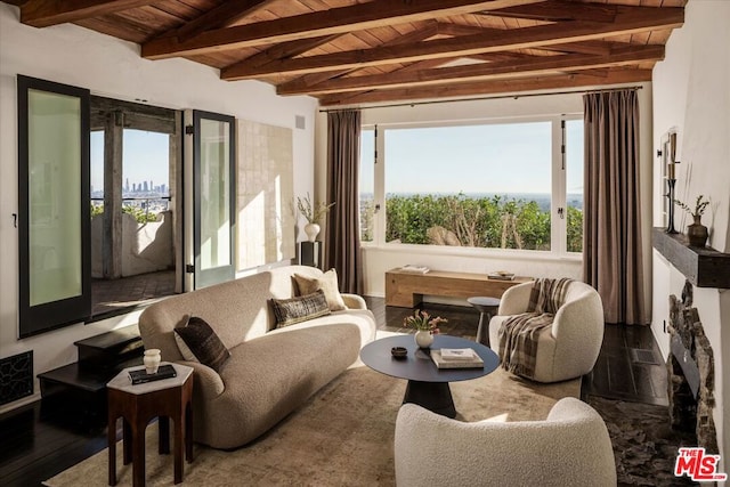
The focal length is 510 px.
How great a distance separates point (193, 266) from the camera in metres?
5.19

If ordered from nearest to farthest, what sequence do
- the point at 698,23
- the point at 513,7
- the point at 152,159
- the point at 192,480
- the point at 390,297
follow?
1. the point at 192,480
2. the point at 698,23
3. the point at 513,7
4. the point at 390,297
5. the point at 152,159

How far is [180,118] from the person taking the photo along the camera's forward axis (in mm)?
5176

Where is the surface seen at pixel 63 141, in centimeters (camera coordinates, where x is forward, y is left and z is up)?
(388, 229, 77)

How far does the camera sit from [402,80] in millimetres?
5781

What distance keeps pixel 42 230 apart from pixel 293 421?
2351 mm

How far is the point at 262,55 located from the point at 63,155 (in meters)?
2.30

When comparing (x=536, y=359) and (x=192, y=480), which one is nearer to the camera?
(x=192, y=480)

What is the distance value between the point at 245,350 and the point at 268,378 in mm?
452

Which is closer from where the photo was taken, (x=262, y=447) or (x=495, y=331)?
(x=262, y=447)

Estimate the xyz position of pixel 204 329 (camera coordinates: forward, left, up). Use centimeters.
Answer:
(313, 98, -52)

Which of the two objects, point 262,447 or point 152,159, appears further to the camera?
point 152,159

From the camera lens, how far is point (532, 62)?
5207 mm

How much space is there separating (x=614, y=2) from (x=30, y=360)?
16.6ft

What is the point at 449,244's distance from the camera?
6.93 m

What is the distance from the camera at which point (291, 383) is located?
3248mm

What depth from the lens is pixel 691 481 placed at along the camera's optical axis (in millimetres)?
2580

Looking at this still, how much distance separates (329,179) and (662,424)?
5101mm

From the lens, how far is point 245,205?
590cm

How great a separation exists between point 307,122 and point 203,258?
274 cm

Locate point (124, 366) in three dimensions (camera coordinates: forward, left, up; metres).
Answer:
(3.97, 1.87, -0.96)

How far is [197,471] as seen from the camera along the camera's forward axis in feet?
8.77

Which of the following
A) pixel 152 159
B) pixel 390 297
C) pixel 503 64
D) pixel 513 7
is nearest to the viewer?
pixel 513 7
